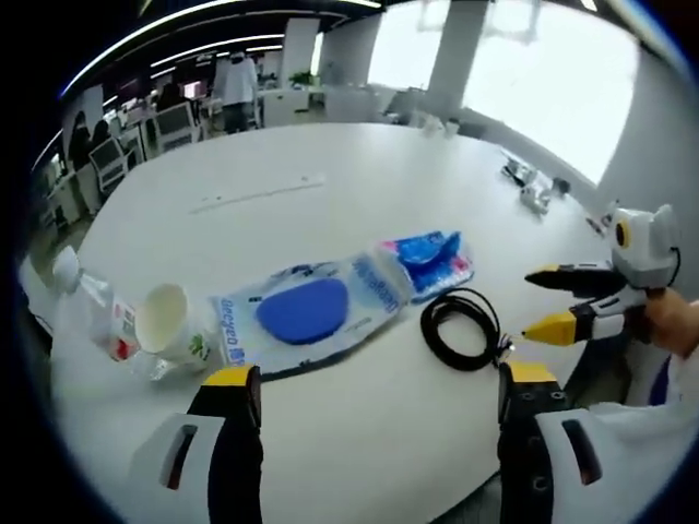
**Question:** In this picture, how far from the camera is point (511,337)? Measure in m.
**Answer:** Approximately 0.279 m.

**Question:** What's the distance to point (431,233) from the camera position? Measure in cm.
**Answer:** Approximately 39.3 cm.

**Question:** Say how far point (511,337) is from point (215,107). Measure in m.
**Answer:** Approximately 3.410 m.

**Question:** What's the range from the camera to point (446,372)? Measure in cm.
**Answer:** Approximately 23.5 cm.

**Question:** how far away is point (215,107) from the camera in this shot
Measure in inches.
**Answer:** Approximately 72.9 in.

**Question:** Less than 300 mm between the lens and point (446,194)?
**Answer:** Nope.

